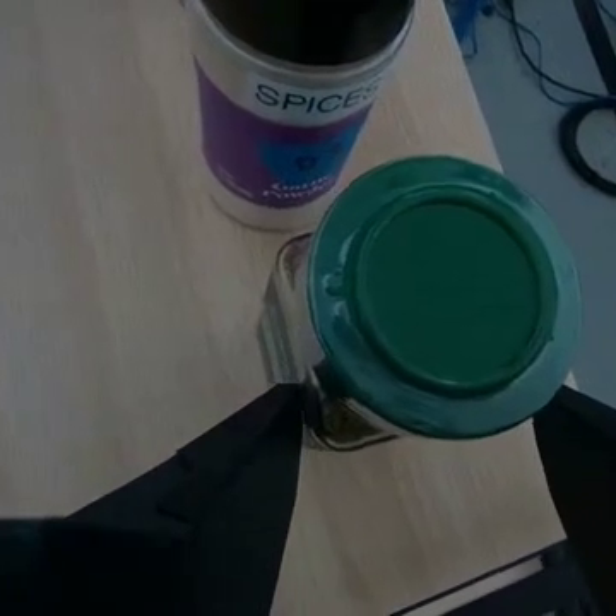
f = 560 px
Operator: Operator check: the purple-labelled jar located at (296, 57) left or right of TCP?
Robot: left
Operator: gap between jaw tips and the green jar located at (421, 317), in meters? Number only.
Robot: 0.033
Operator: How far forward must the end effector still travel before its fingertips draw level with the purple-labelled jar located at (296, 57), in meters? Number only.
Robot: 0.022
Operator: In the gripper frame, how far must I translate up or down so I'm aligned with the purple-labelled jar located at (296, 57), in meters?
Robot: up by 0.064
